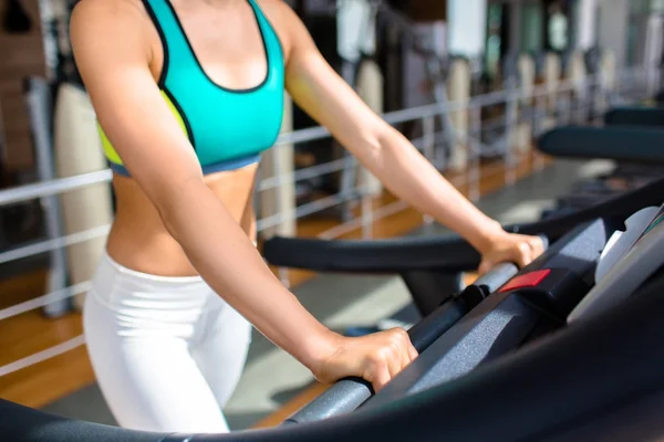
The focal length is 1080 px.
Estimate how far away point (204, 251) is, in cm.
160.5
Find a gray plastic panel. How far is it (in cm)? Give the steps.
Location: (493, 324)
Edge pixels: (364, 406), (605, 231)
Apparent size = √((605 − 364)² + (406 − 231)²) = 298 px
True size ≈ 42.0 cm
Depth = focal length × true size / apparent size = 1080 × 42.0 / 298 = 152.2 cm
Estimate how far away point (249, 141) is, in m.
1.967
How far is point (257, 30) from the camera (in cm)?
199.0
